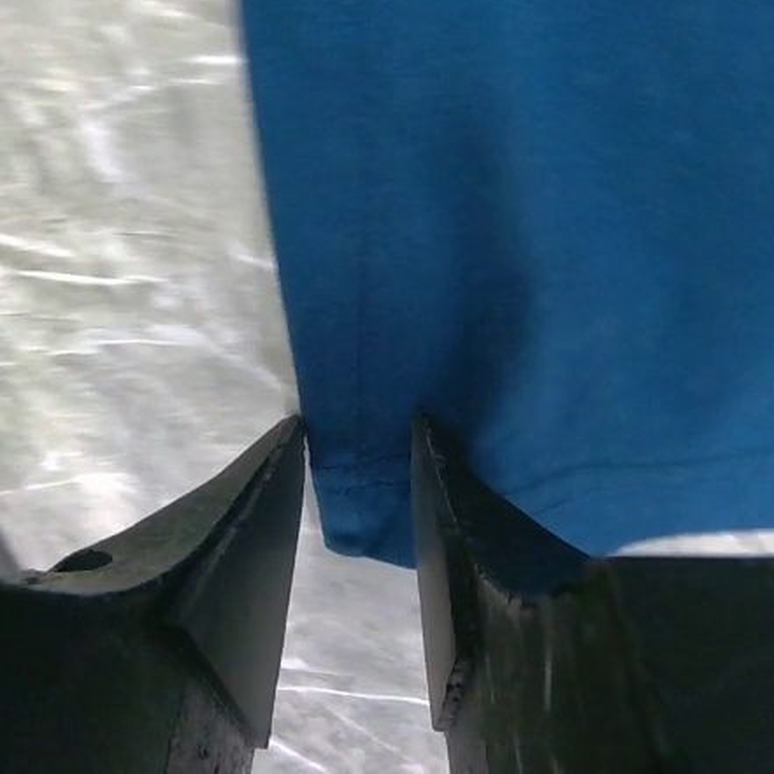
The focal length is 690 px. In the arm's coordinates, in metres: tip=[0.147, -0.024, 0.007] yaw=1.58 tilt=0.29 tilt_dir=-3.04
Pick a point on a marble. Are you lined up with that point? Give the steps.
Marble: pixel (32, 176)
Going straight down, the gripper lands at: (354, 434)
Error right in the picture ≈ -0.055 m
Error up in the picture ≈ 0.057 m
Picture right, in the arm's axes = (cos(yaw), sin(yaw)) = (cos(1.58), sin(1.58)) = (-0.009, 1.000)
Picture up, in the arm's axes = (-sin(yaw), cos(yaw)) = (-1.000, -0.009)
Move = error right · picture right + error up · picture up = -0.055 · (-0.009, 1.000) + 0.057 · (-1.000, -0.009) = (-0.057, -0.056) m
New position = tip + move = (0.147, -0.024) + (-0.057, -0.056) = (0.090, -0.080) m
Distance to move = √((-0.057)² + (-0.056)²) = 0.080 m
Lined up (within 0.02 m)? 0.080 ≥ 0.02, so no
